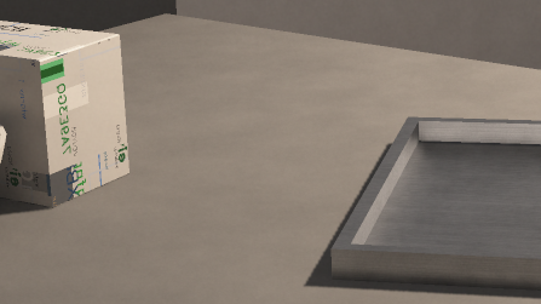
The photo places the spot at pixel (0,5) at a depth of one hundred seventeen centimetres.
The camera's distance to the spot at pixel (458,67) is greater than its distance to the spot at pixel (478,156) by twenty-one centimetres.
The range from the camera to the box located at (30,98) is eighty-three centimetres.
